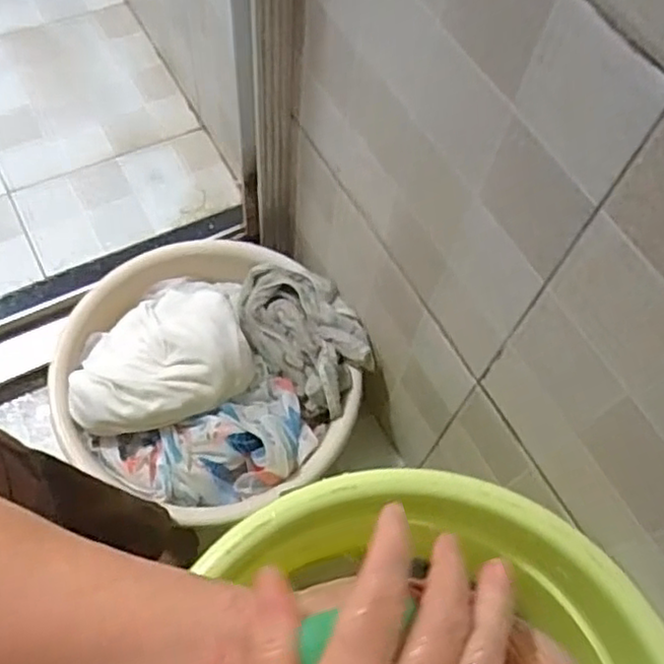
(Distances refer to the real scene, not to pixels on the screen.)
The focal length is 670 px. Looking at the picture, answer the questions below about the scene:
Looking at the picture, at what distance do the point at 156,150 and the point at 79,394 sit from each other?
0.455 m

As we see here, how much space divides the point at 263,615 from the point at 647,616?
1.002 ft

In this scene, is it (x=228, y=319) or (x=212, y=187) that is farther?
(x=212, y=187)

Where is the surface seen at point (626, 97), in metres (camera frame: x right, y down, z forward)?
(0.132, -0.105, 0.298)

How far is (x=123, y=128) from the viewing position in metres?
0.984

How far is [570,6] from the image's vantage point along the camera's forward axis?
29.8 cm

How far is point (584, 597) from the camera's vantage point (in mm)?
456

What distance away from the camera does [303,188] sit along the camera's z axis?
29.66 inches

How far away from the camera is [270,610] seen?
10.26 inches

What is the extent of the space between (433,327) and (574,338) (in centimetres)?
18.0

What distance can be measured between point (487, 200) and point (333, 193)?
13.22 inches

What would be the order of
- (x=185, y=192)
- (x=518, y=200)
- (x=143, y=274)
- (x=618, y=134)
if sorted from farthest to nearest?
(x=185, y=192) > (x=143, y=274) > (x=518, y=200) > (x=618, y=134)

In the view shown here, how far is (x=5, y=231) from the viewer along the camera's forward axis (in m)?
0.866

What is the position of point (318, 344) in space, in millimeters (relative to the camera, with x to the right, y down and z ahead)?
(-15, 14, 711)

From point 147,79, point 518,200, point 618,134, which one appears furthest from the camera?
point 147,79

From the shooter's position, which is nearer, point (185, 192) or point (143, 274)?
point (143, 274)

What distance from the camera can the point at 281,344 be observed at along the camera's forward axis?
0.733m

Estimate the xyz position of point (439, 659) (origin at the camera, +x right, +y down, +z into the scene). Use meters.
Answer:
(0.042, 0.128, 0.261)

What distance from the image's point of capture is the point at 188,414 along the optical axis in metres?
0.658

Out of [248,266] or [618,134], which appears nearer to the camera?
[618,134]

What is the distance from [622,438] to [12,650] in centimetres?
34.0

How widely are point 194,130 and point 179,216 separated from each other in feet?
0.512

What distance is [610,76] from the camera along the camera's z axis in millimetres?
299
